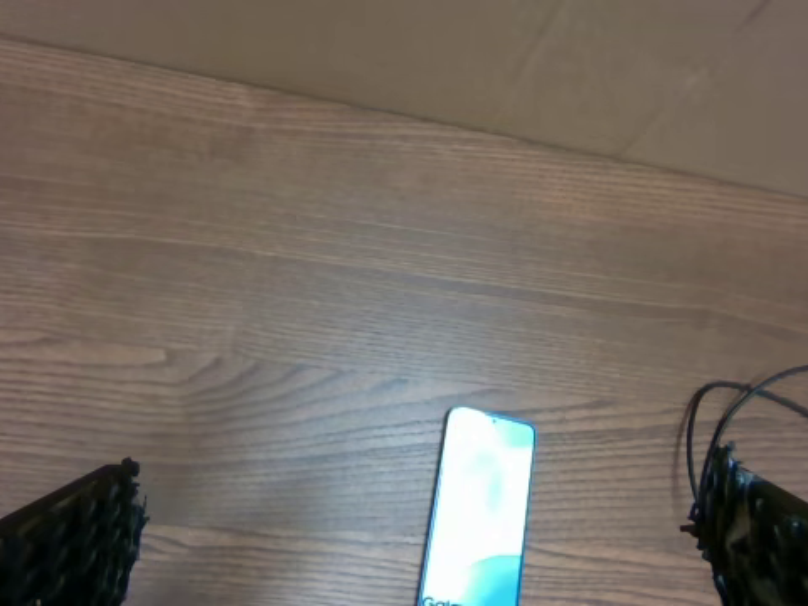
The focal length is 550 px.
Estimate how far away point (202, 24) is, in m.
0.439
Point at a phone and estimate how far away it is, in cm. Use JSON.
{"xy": [473, 566], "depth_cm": 40.7}
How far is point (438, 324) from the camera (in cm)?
46.9
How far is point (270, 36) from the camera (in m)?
0.448
